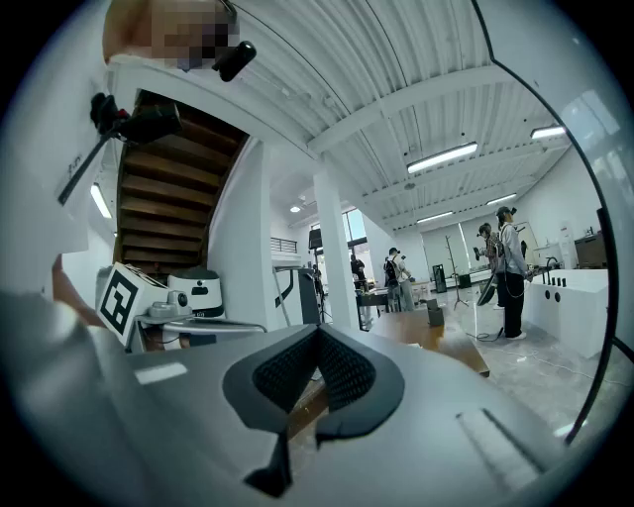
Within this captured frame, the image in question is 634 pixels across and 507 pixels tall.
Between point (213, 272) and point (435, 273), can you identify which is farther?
point (435, 273)

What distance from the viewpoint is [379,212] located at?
417.3 cm

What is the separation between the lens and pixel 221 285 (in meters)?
1.692

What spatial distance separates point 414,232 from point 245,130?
231.52 inches

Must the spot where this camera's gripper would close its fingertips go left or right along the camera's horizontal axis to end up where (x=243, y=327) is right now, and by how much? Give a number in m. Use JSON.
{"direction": "left", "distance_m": 0.074}

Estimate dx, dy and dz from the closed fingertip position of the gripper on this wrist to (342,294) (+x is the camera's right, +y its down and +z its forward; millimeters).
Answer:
(261, 430, 1499)

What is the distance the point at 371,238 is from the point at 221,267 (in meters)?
5.666

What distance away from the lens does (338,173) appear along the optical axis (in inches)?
91.11

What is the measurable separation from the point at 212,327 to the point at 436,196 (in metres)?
4.768

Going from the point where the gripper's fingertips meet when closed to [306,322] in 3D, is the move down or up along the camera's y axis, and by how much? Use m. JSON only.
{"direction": "down", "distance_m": 0.754}

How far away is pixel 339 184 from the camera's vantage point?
2427 millimetres

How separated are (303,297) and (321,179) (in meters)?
1.557

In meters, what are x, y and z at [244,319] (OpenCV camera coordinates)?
(-0.704, 0.641, 1.243)

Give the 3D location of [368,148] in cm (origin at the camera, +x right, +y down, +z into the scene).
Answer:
(71.9, -152.3, 189.3)

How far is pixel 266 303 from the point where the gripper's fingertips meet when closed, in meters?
1.081

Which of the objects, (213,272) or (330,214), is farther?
(330,214)

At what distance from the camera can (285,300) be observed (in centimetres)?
151.3

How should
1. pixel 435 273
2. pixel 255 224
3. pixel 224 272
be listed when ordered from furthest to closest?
pixel 435 273, pixel 224 272, pixel 255 224

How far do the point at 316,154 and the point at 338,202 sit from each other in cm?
70.5

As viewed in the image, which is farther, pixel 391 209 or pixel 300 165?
pixel 391 209

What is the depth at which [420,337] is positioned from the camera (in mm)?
684

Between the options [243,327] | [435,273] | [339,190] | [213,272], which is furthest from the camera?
[435,273]

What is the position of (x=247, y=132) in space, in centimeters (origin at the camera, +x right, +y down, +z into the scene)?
(-74.8, -123.5, 121.8)

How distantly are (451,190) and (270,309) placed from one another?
466.4 centimetres

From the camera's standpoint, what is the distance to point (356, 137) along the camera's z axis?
1720mm

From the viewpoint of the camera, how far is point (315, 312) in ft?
5.685

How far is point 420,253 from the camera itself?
4.876 meters
